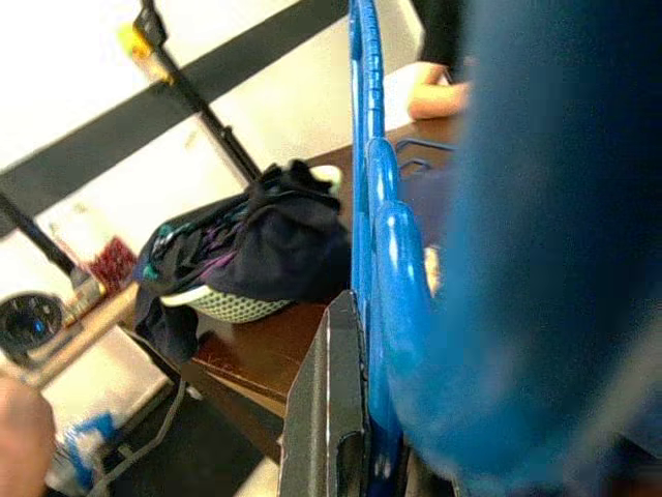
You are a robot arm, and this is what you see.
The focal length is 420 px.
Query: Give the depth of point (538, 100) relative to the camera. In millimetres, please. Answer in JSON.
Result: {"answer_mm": 62}
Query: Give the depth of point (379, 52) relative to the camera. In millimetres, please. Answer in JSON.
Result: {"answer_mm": 115}
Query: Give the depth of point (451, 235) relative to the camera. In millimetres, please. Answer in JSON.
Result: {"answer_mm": 46}
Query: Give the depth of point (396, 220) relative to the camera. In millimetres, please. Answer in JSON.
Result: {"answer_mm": 53}
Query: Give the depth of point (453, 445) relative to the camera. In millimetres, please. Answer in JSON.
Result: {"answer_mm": 49}
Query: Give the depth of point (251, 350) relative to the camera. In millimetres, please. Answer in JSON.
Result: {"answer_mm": 479}
